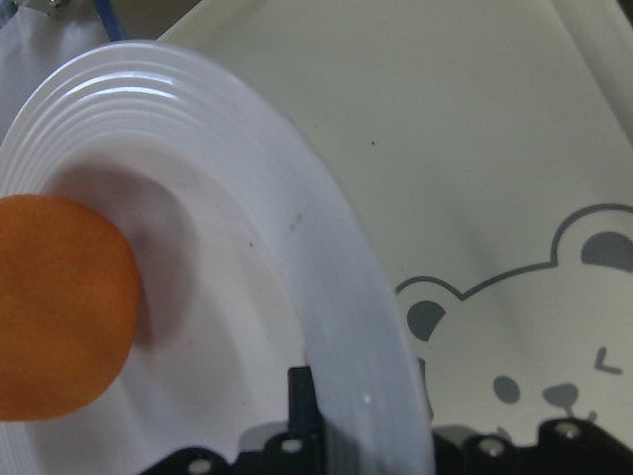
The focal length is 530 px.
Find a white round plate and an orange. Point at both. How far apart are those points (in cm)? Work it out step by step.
White round plate: at (265, 282), depth: about 17.5 cm
Orange: at (31, 285), depth: about 18.5 cm
Offset in the image plane: about 8.3 cm
Depth offset = 18.5 - 17.5 = 1.0 cm
Total distance = sqrt(offset in the image plane^2 + depth offset^2) = sqrt(8.3^2 + 1.0^2) = 8.4 cm
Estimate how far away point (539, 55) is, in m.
0.187
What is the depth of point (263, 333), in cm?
18.0
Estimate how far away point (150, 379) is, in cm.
21.8
